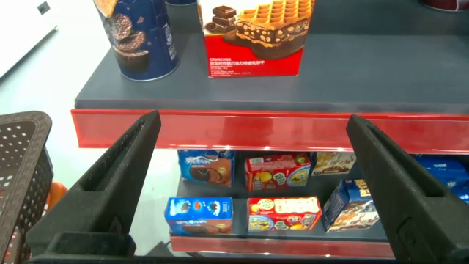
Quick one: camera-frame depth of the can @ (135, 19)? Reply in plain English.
That's 20.7 cm.
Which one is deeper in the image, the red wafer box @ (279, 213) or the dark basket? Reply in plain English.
The red wafer box is further.
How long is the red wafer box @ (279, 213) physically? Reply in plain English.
I'd guess 14.7 cm.
